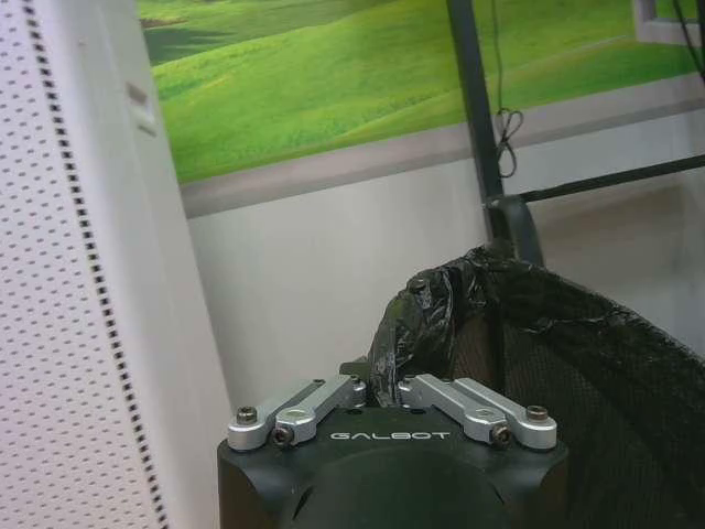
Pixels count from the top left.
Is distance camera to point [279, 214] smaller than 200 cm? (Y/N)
Y

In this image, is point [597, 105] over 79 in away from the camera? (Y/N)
N

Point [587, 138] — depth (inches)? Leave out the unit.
40.0

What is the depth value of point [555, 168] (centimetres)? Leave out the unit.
102.5

